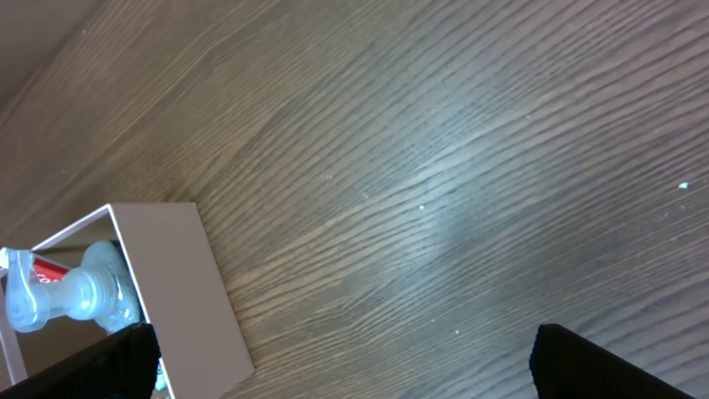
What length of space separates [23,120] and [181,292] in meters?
0.384

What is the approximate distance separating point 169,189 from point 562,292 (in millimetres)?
392

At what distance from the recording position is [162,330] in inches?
12.10

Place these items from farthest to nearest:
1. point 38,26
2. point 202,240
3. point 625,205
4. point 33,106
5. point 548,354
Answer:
1. point 33,106
2. point 38,26
3. point 202,240
4. point 625,205
5. point 548,354

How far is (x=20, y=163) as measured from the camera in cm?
50.9

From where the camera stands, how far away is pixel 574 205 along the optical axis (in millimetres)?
303

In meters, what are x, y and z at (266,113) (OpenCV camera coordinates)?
(-0.088, -0.086, 0.389)

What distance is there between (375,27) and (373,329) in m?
0.270

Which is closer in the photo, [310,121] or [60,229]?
[310,121]

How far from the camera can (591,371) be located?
0.241ft

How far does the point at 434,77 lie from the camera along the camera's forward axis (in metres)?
0.338

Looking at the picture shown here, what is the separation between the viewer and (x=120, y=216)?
319mm

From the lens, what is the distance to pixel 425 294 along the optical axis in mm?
338

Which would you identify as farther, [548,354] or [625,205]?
[625,205]

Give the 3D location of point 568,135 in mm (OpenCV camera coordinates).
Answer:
(163, -49, 305)

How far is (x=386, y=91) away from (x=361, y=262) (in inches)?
6.07

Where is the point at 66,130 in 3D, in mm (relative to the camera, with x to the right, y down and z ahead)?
(-365, -88, 481)

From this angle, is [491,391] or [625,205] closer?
[625,205]

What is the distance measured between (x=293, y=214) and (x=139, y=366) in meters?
0.293

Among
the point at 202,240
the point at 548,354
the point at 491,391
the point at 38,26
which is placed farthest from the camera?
the point at 38,26

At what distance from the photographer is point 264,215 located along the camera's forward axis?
388 mm

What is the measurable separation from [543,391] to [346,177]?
282 mm

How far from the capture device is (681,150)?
0.930 feet
